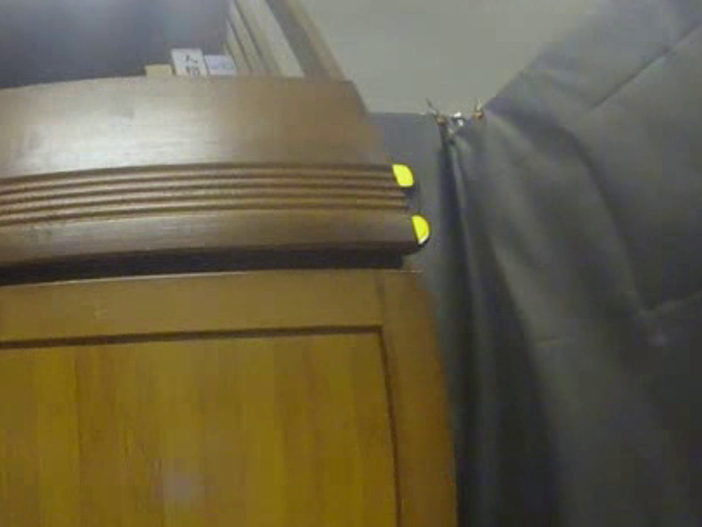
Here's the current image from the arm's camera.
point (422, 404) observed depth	27.3 centimeters
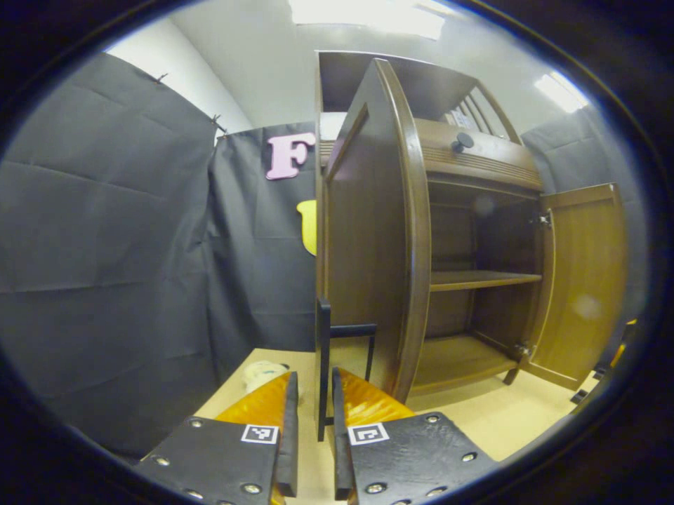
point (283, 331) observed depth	122.3 centimeters
